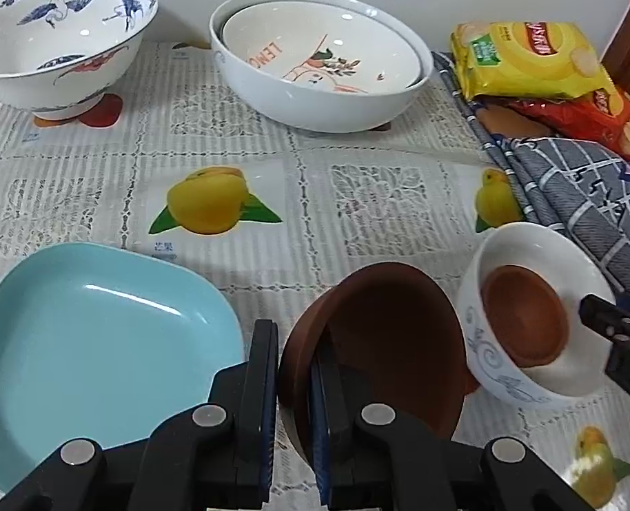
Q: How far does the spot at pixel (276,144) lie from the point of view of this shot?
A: about 33.1cm
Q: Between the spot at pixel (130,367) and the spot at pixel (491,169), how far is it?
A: about 33.5cm
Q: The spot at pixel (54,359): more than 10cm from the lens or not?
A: yes
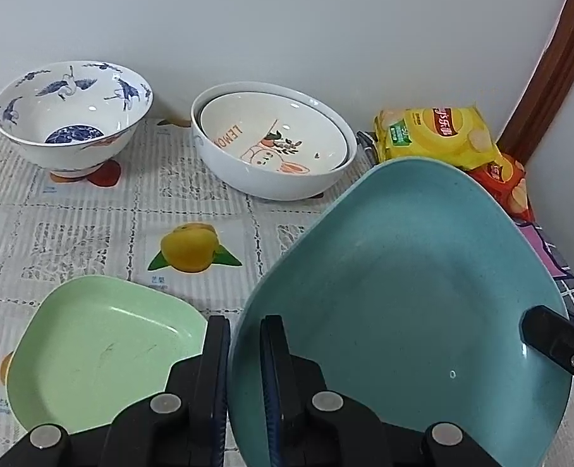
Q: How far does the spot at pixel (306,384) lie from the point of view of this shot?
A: about 8.8cm
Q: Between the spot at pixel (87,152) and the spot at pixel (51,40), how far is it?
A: about 20.2cm
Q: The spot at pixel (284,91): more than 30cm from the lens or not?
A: yes
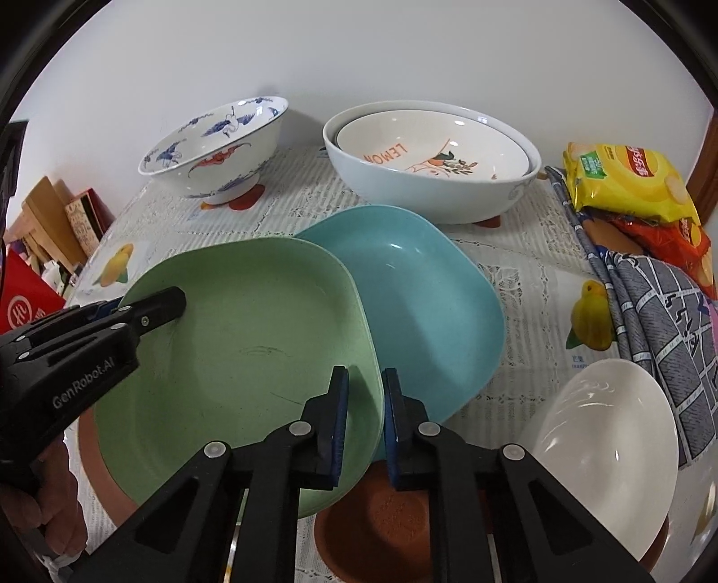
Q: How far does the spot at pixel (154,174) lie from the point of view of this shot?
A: about 17.6cm
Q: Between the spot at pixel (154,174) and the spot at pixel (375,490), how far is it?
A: about 29.3cm
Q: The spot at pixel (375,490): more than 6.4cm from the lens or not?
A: yes
